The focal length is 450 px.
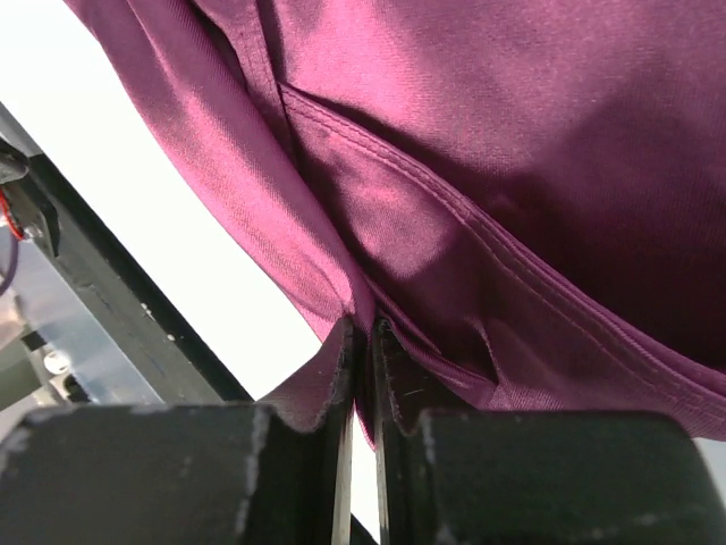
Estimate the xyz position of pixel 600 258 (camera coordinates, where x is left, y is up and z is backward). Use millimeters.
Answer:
(-52, 2, -101)

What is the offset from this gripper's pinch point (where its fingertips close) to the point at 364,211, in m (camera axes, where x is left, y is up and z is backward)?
(0.000, 0.033, 0.015)

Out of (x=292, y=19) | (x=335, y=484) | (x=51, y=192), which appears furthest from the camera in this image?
(x=51, y=192)

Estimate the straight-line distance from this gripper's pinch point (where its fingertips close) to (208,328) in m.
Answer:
0.158

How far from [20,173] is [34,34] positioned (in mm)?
129

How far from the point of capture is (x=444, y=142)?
0.112 meters

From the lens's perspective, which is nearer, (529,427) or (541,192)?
(529,427)

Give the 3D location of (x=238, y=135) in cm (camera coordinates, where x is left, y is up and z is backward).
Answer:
(3.9, 3.9, -13.7)

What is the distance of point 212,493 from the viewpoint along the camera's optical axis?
3.2cm

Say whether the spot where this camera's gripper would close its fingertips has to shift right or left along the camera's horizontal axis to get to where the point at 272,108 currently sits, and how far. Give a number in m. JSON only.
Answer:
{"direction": "left", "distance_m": 0.028}

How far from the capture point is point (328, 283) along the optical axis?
14.7cm

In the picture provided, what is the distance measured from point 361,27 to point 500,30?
35 mm

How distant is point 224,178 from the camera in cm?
14.8

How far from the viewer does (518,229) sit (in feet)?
0.358

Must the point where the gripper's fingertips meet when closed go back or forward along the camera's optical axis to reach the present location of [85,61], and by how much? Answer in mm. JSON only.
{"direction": "forward", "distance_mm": 63}

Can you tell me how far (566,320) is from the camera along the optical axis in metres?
0.101

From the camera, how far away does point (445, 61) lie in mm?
103

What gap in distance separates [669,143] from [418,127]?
54 millimetres

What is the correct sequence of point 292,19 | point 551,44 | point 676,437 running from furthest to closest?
point 292,19 → point 551,44 → point 676,437

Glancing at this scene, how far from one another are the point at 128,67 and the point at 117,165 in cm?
10.7

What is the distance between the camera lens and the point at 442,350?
139 mm

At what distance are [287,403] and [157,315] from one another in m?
0.268

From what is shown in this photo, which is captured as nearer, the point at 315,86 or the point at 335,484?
the point at 335,484

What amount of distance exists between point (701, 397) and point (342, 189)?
102mm

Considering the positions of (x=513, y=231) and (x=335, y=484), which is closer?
(x=335, y=484)

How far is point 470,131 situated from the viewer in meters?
0.106

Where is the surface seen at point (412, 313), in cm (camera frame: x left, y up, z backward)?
(-1.4, -1.5, -13.9)
